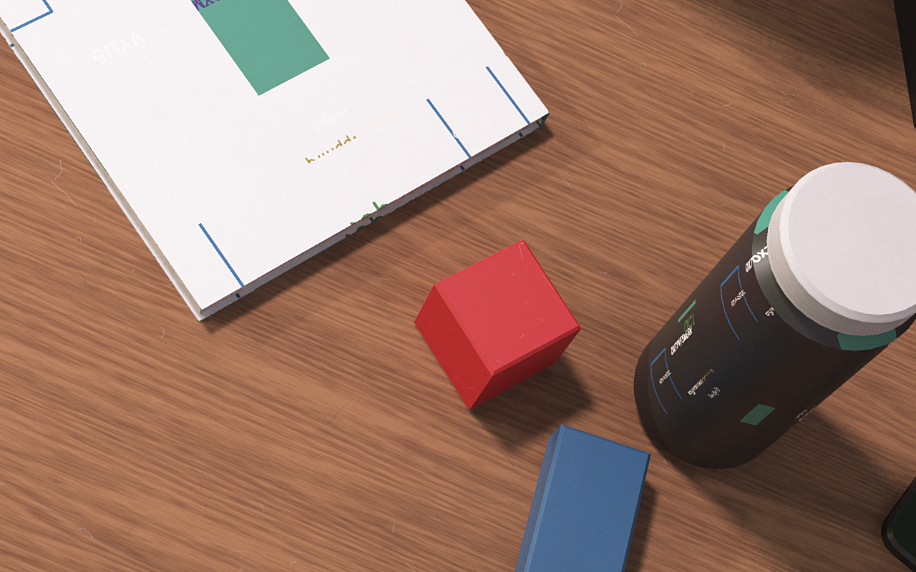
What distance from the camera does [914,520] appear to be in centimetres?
72.9

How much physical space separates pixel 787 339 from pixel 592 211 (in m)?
0.16

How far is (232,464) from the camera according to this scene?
68.8 cm

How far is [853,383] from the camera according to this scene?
2.478 ft

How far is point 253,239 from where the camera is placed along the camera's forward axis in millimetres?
710

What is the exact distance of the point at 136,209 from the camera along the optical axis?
2.311ft

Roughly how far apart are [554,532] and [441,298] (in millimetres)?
93

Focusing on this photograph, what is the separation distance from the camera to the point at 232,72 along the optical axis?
28.93 inches

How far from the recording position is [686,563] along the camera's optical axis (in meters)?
0.71

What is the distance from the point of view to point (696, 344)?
0.66m

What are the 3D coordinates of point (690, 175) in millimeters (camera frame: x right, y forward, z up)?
(94, 776, 45)

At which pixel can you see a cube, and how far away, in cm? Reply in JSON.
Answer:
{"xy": [496, 324], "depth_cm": 68.8}

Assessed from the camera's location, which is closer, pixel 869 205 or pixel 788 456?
pixel 869 205

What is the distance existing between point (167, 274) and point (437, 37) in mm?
146

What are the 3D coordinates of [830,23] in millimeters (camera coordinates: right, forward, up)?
(159, 820, 112)

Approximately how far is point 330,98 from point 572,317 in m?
0.13

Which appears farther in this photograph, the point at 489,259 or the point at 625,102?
the point at 625,102

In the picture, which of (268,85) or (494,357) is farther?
(268,85)
